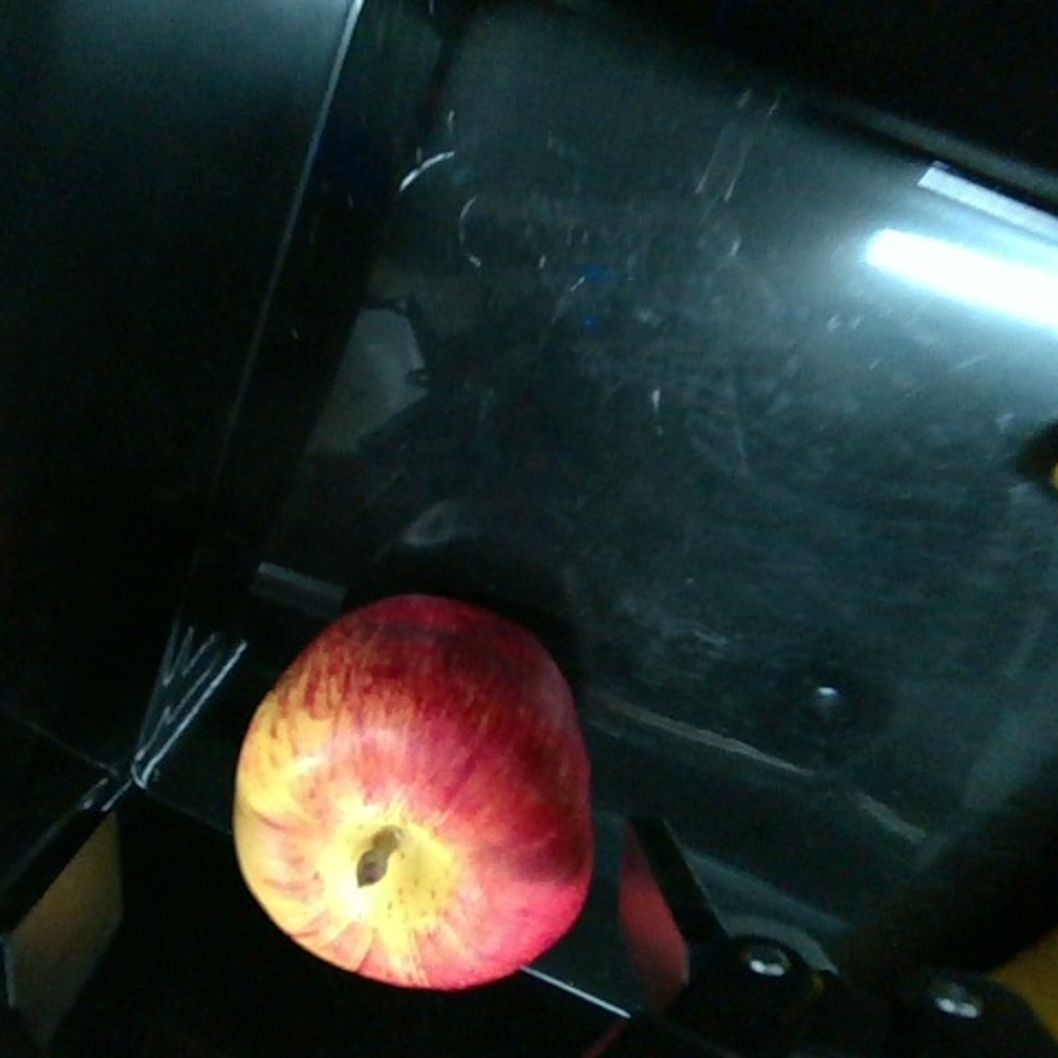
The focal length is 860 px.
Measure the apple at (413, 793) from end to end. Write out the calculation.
Real size ≈ 7.6 cm
Edges: (413, 596), (413, 986)
Size in the image = 986 - 596 = 390 px
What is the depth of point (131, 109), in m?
0.12
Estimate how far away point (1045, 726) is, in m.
0.18
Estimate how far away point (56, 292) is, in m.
0.12
